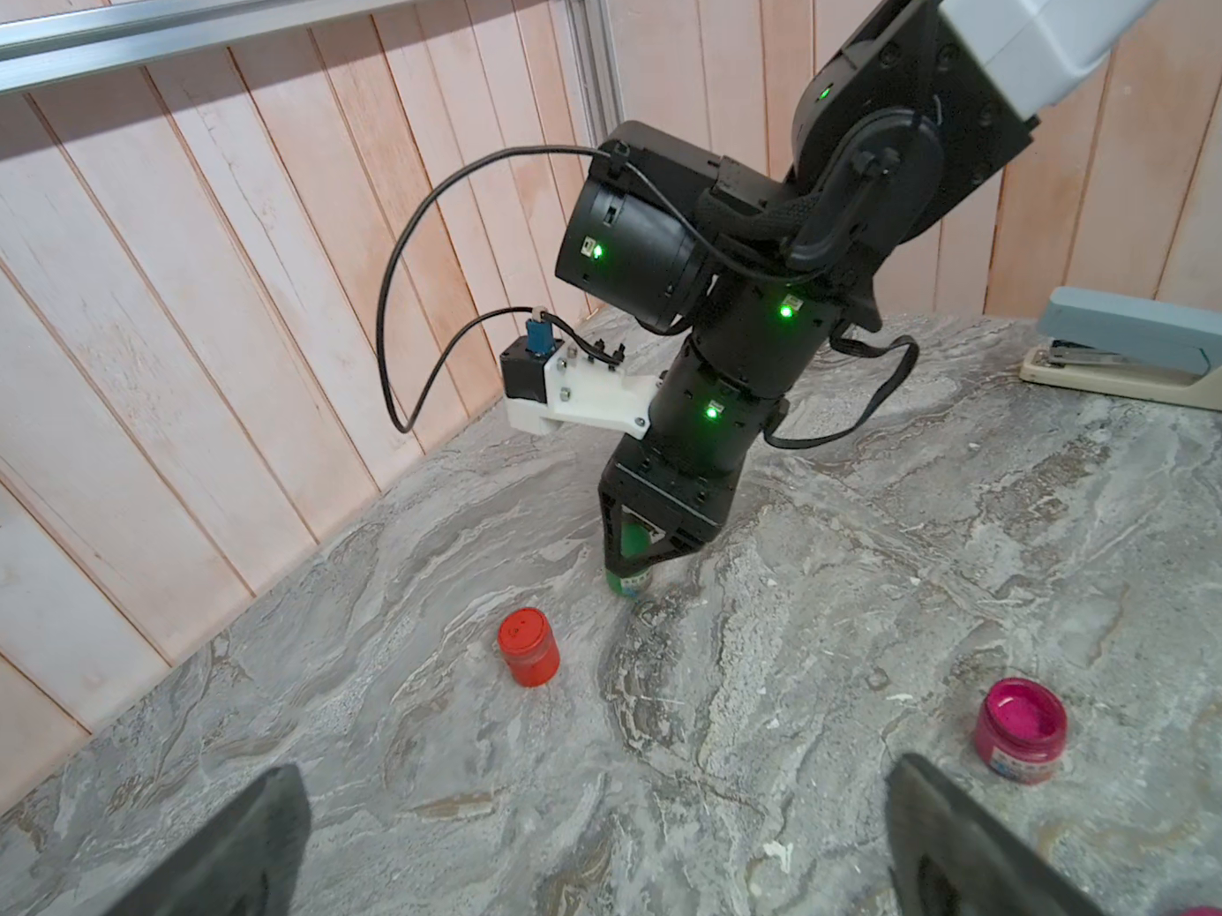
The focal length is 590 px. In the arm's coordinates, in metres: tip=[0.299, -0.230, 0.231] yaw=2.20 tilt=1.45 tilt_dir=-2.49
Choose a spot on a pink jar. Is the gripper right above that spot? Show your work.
Pink jar: pixel (1017, 727)
Going straight down, the gripper lands: below the picture
Error right in the picture ≈ 0.150 m
Error up in the picture ≈ 0.109 m
Picture right, in the arm's axes = (cos(yaw), sin(yaw)) = (cos(2.20), sin(2.20)) = (-0.589, 0.808)
Picture up, in the arm's axes = (-sin(yaw), cos(yaw)) = (-0.808, -0.589)
Move = error right × picture right + error up × picture up = 0.150 × (-0.589, 0.808) + 0.109 × (-0.808, -0.589) = (-0.176, 0.057) m
Target = tip + move = (0.299, -0.230) + (-0.176, 0.057) = (0.123, -0.173) m
Distance to move = √((-0.176)² + 0.057²) = 0.185 m
Lined up (within 0.02 m)? 0.185 ≥ 0.02, so no
